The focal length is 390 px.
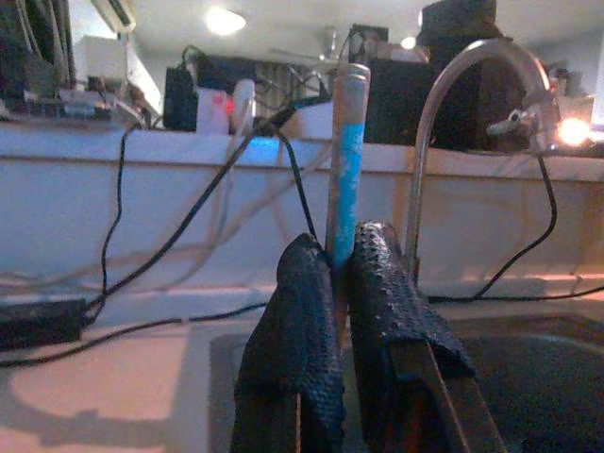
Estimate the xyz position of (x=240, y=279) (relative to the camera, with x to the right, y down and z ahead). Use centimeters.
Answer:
(-8.6, 6.9, 50.0)

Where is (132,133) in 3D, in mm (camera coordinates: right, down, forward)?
(-188, -102, 412)

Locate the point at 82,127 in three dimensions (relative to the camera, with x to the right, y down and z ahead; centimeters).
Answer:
(-23.4, -10.4, 39.6)

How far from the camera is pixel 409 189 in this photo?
51.0 centimetres

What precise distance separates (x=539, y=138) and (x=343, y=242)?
280mm

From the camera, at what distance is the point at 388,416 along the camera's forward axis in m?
0.061

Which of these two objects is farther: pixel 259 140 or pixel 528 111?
pixel 259 140

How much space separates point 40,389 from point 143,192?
0.690 feet

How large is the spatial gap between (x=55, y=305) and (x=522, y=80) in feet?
1.689

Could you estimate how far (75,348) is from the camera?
392 mm

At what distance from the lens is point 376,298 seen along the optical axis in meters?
0.070

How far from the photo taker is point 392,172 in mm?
498

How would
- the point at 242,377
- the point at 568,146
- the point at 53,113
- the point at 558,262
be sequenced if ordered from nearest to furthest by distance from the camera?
the point at 242,377 → the point at 568,146 → the point at 53,113 → the point at 558,262

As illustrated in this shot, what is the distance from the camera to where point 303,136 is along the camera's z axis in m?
0.446

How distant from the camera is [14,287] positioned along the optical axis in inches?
16.49

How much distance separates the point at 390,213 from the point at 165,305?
0.311 meters

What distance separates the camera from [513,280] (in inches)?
24.08

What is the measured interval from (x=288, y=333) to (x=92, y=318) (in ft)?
1.484

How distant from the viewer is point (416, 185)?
47.7 centimetres

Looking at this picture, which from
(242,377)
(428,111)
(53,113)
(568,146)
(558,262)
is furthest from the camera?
(558,262)

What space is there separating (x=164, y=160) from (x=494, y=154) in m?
0.439

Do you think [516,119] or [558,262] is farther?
[558,262]

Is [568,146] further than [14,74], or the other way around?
[14,74]
